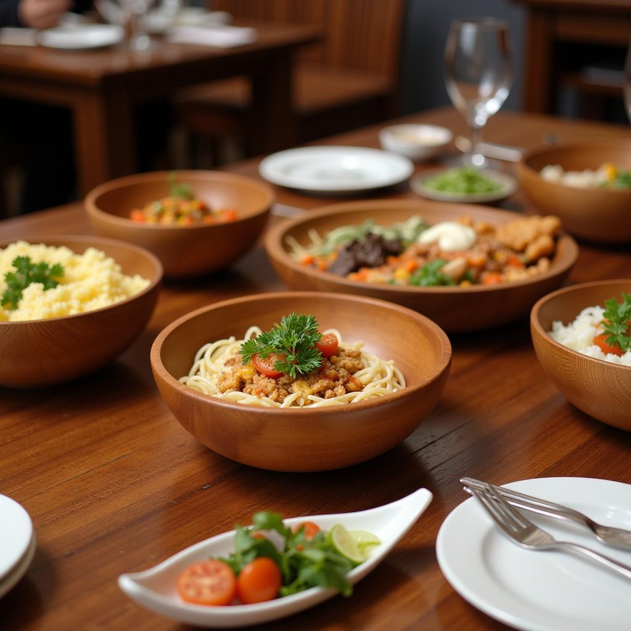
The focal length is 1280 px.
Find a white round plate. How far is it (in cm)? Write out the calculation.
Position in the image: (336, 169)
Opposite edges: (259, 169), (413, 169)
Apparent span = 413 - 259 = 154 px
Real span ≈ 20.1 cm
Depth = focal length * real span / apparent span = 1280 * 20.1 / 154 = 167.1 cm
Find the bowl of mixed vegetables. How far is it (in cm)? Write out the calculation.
Position in the image: (427, 257)
Opposite edges: (265, 244), (571, 267)
Apparent span = sqrt((571 - 265)^2 + (267 - 244)^2) = 307 px
Real span ≈ 30.3 cm
Depth = focal length * real span / apparent span = 1280 * 30.3 / 307 = 126.3 cm
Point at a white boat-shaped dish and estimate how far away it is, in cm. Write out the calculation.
Position in the image: (244, 614)
Opposite edges: (136, 602), (426, 506)
Apparent span = sqrt((426 - 136)^2 + (602 - 506)^2) = 305 px
Real span ≈ 20.1 cm
Depth = focal length * real span / apparent span = 1280 * 20.1 / 305 = 84.4 cm
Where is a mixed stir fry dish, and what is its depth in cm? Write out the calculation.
Position in the image: (435, 251)
Opposite edges: (293, 255), (554, 247)
Apparent span = sqrt((554 - 293)^2 + (255 - 247)^2) = 261 px
Real span ≈ 26.0 cm
Depth = focal length * real span / apparent span = 1280 * 26.0 / 261 = 127.5 cm
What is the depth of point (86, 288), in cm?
112.1
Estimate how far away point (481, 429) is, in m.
1.054
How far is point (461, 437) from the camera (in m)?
1.043
